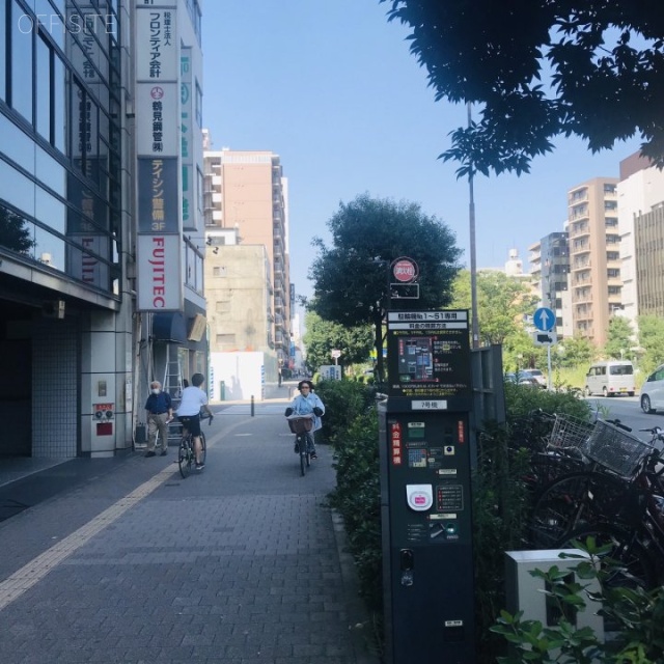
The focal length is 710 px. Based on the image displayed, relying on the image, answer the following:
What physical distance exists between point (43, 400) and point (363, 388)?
26.6 feet

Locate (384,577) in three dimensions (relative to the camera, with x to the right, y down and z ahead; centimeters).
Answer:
(27, 126, 362)

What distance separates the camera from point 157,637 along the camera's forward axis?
4453 mm

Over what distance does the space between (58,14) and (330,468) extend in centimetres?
904

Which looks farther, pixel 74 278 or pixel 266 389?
pixel 266 389

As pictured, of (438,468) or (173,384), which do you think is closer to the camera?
(438,468)

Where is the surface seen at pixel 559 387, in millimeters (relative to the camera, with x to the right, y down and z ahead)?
(3661, 892, 11359)

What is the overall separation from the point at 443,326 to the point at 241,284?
64.5m

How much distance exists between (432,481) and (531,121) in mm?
2728

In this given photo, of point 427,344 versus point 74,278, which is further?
point 74,278

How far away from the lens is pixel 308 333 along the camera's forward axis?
61250 millimetres

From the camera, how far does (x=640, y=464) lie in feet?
15.6

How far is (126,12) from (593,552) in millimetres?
16901

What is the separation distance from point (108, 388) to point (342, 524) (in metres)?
8.60

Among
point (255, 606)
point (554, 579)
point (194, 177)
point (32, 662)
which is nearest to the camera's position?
point (554, 579)

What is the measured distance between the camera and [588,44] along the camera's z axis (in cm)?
459

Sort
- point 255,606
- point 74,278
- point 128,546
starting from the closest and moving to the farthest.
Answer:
1. point 255,606
2. point 128,546
3. point 74,278

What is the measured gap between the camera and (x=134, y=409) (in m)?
15.7

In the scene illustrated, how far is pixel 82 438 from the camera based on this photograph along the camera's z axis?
14.5m

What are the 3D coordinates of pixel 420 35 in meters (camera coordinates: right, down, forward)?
(0.58, -1.93, 4.60)

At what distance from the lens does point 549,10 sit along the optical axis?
14.4 ft

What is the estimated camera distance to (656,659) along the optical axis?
218 centimetres

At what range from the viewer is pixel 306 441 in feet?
39.0
